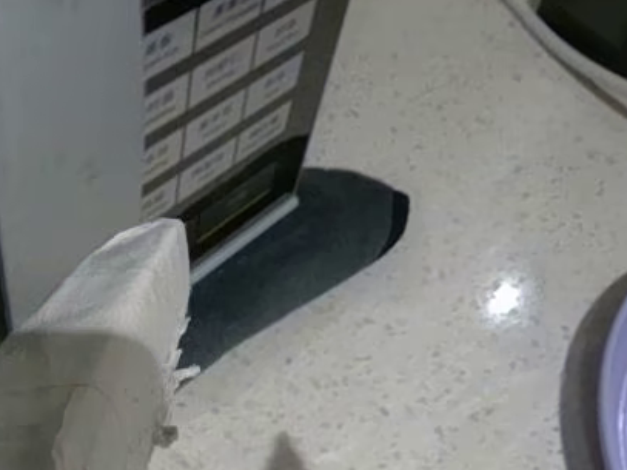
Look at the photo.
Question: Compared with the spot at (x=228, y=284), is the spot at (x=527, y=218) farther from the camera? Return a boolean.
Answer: true

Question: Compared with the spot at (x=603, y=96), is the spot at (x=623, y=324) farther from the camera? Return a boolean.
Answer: false

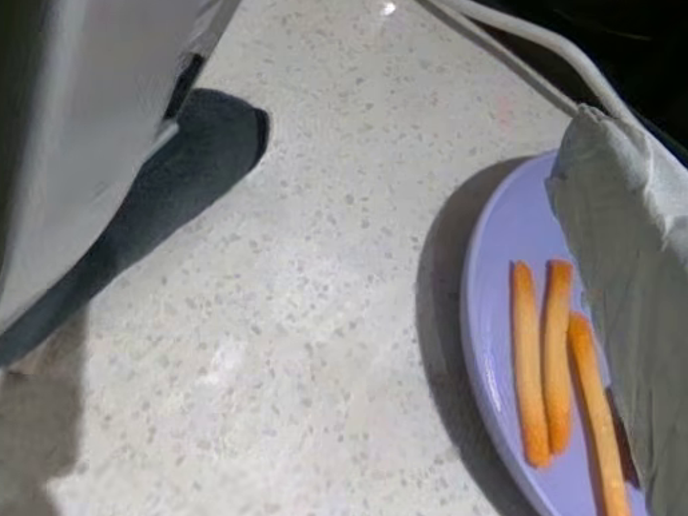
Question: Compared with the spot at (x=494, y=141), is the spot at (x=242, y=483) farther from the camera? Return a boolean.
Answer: false

